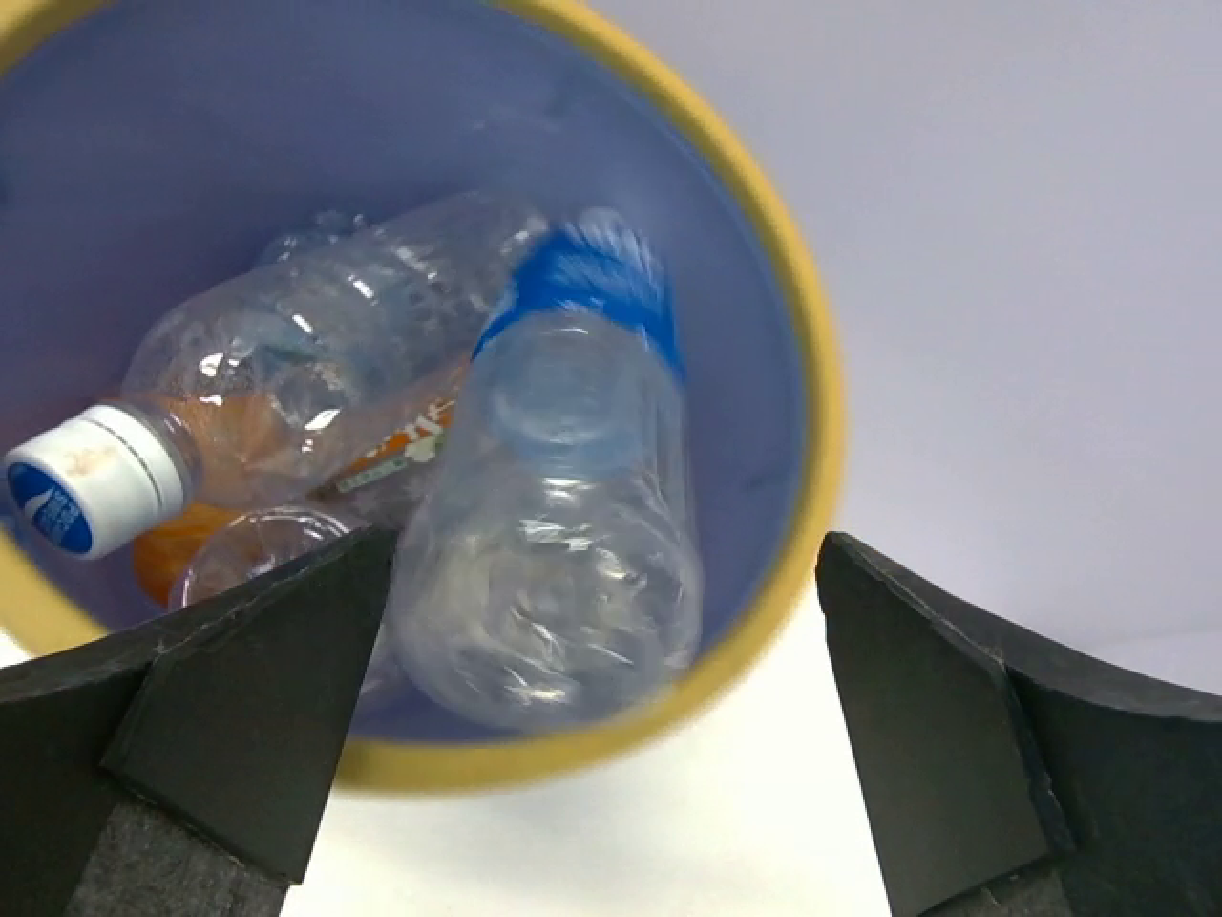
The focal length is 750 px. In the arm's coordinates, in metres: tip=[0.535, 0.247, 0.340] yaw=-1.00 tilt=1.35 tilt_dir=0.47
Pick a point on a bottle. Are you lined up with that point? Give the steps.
Bottle: pixel (270, 381)
Where the gripper would land if it went straight down: (543, 589)
Gap right in the image ~ -0.070 m
Gap up in the image ~ 0.054 m
Image right, in the arm's axes = (cos(yaw), sin(yaw)) = (cos(-1.00), sin(-1.00)) = (0.540, -0.841)
Image up, in the arm's axes = (-sin(yaw), cos(yaw)) = (0.841, 0.540)
Move = gap right * image right + gap up * image up = -0.070 * (0.540, -0.841) + 0.054 * (0.841, 0.540) = (0.008, 0.088) m
Target = tip + move = (0.535, 0.247) + (0.008, 0.088) = (0.543, 0.335) m
Length of the move = sqrt(0.008**2 + 0.088**2) = 0.088 m
Lined up (within 0.02 m)? 0.088 >= 0.02, so no
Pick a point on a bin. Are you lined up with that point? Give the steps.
Bin: pixel (176, 132)
Where the gripper would land if it went straight down: (543, 589)
Gap right in the image ~ -0.112 m
Gap up in the image ~ 0.133 m
Image right, in the arm's axes = (cos(yaw), sin(yaw)) = (cos(-1.00), sin(-1.00)) = (0.540, -0.841)
Image up, in the arm's axes = (-sin(yaw), cos(yaw)) = (0.841, 0.540)
Move = gap right * image right + gap up * image up = -0.112 * (0.540, -0.841) + 0.133 * (0.841, 0.540) = (0.051, 0.166) m
Target = tip + move = (0.535, 0.247) + (0.051, 0.166) = (0.586, 0.413) m
Length of the move = sqrt(0.051**2 + 0.166**2) = 0.174 m
Lined up (within 0.02 m)? 0.174 >= 0.02, so no
